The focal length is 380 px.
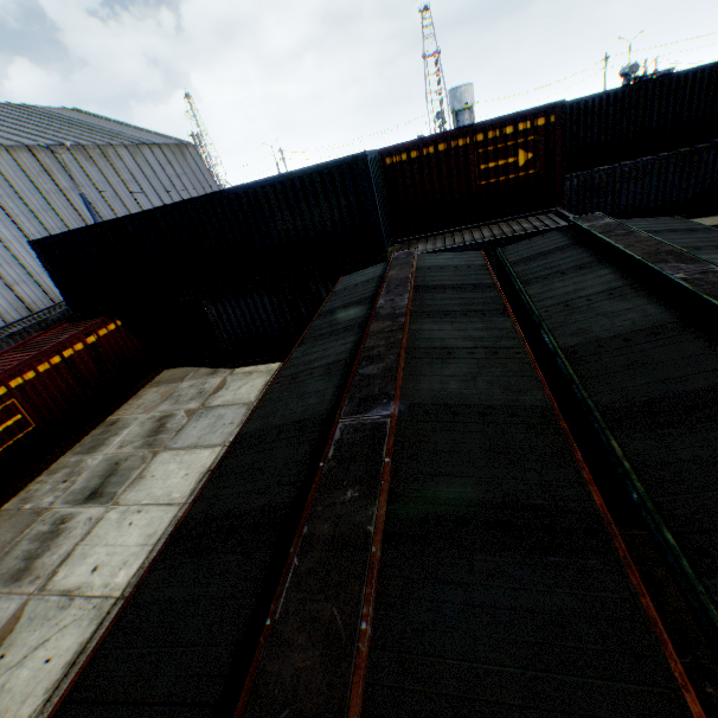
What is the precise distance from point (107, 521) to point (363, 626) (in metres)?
9.37

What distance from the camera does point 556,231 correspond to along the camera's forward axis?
24.7 feet

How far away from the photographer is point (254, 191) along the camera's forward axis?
11246mm

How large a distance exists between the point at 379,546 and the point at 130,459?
10993 mm

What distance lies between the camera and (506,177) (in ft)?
39.9

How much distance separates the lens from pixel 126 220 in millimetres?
12404

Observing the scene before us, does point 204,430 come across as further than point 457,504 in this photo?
Yes

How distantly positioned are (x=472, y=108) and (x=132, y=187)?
5657 cm

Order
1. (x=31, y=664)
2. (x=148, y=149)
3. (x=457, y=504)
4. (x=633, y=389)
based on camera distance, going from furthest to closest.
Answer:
(x=148, y=149) → (x=31, y=664) → (x=633, y=389) → (x=457, y=504)

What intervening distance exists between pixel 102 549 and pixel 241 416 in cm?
444

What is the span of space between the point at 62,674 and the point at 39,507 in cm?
541

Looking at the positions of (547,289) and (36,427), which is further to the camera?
(36,427)

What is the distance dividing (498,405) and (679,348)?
5.75ft

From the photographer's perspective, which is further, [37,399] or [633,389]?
[37,399]

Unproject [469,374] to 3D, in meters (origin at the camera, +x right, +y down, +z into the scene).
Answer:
(1.16, 0.17, 3.95)

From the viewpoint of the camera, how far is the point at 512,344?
443 centimetres

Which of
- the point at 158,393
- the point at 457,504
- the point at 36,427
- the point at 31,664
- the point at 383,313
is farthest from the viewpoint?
the point at 158,393

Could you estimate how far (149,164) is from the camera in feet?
109

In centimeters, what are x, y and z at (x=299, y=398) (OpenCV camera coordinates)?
(-68, 46, 438)

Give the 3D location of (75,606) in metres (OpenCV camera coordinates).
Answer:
(-5.15, 4.49, 7.05)

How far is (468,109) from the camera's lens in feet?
206

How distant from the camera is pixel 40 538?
8.88 metres

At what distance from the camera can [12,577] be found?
8045 mm
